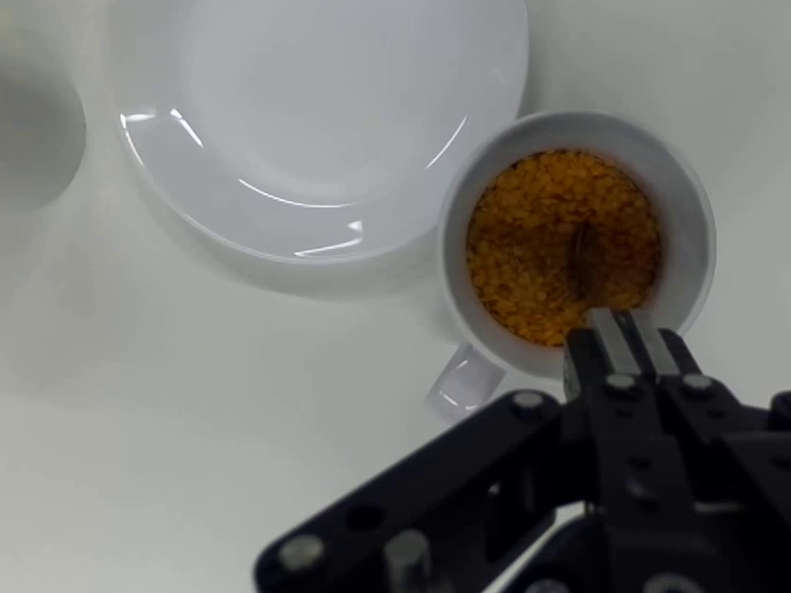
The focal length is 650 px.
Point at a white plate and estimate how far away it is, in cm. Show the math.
Location: (320, 73)
Opposite edges: (116, 99), (521, 99)
Size in the image = 521 - 116 = 405 px
True size ≈ 18.4 cm
Distance from the camera = focal length × true size / size in the image = 650 × 18.4 / 405 = 29.5 cm
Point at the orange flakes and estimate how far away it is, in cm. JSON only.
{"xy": [541, 207], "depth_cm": 20.9}
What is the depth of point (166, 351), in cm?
31.1
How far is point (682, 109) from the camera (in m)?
0.299
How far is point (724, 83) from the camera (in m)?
0.298
